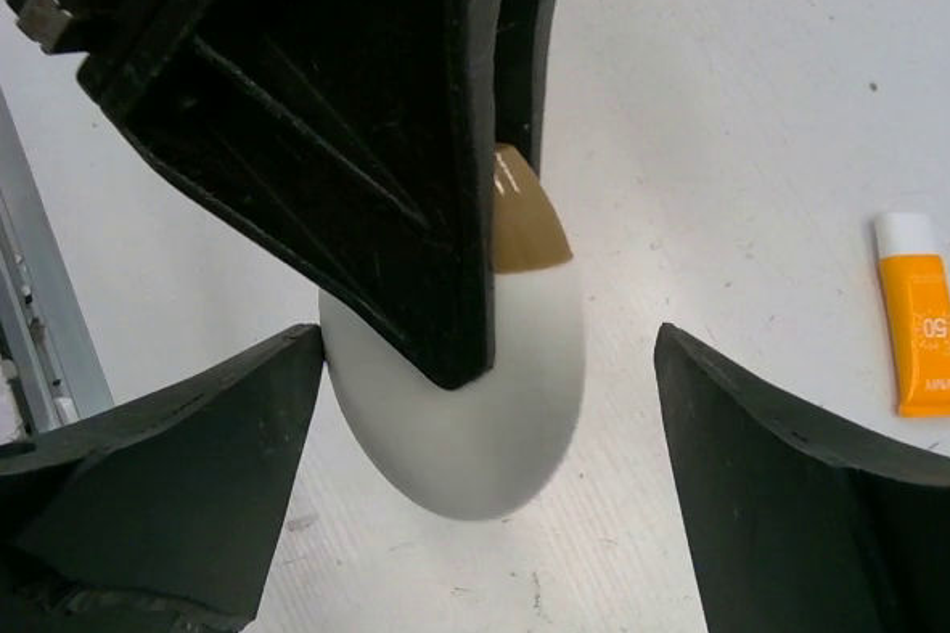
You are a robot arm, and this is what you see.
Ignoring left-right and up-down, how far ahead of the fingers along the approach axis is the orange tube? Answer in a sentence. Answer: For the fingertips to be even with the orange tube, the arm must advance 12.0 cm.
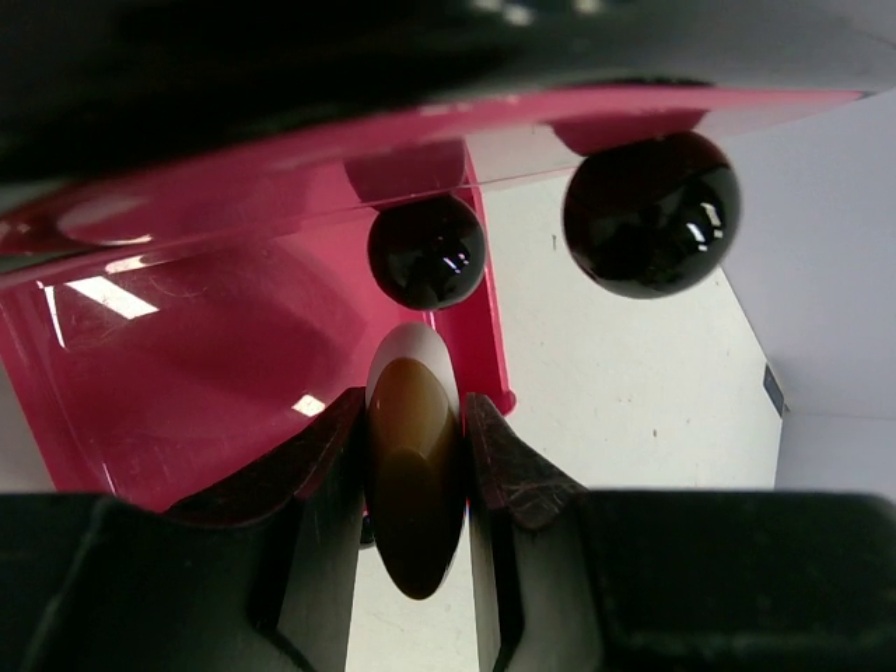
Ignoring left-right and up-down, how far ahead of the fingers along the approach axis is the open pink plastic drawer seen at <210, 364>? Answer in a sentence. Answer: For the fingertips to be even with the open pink plastic drawer seen at <210, 364>, the arm must advance 3.5 cm.
